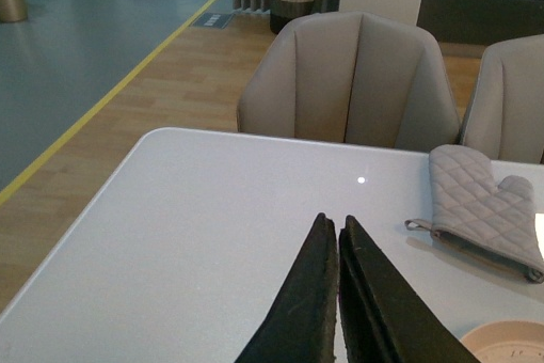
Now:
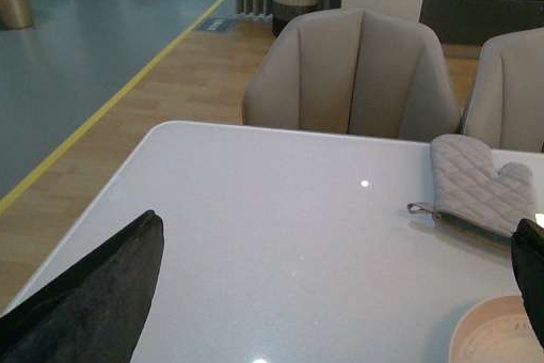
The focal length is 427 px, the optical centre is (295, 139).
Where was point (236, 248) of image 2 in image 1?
[228, 266]
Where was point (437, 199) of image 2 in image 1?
[436, 215]
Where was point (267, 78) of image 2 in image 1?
[262, 83]
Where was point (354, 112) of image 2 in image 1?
[351, 118]
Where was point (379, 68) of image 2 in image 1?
[377, 74]
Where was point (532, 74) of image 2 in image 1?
[533, 81]
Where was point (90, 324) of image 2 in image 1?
on the gripper
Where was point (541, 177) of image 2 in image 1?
[542, 191]
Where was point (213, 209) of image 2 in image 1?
[205, 224]
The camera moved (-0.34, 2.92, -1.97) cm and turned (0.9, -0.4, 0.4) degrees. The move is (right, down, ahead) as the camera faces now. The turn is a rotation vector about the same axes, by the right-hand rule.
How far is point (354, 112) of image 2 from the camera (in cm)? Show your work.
Same point in image 1: (351, 118)
Lens distortion: small
Corrected for the turn = (351, 118) rotated by (-0.9, 0.4, -0.4) degrees = (354, 124)
Parallax in y = 124 - 112 = 12 px
Pixels from centre = 124 - 139 = -15 px
Depth = (focal length × move down - pixels from centre × move ahead) / parallax = (427 × 2.92 - (-15) × (-1.97)) / 12 = (1246.84 - 29.55) / 12 = 1217.29 / 12 = 101.4 cm
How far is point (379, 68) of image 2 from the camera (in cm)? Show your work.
Same point in image 1: (377, 74)
Lens distortion: small
Corrected for the turn = (377, 74) rotated by (-0.9, 0.4, -0.4) degrees = (379, 80)
Parallax in y = 80 - 68 = 12 px
Pixels from centre = 80 - 139 = -59 px
Depth = (focal length × move down - pixels from centre × move ahead) / parallax = (427 × 2.92 - (-59) × (-1.97)) / 12 = (1246.84 - 116.23) / 12 = 1130.61 / 12 = 94.2 cm
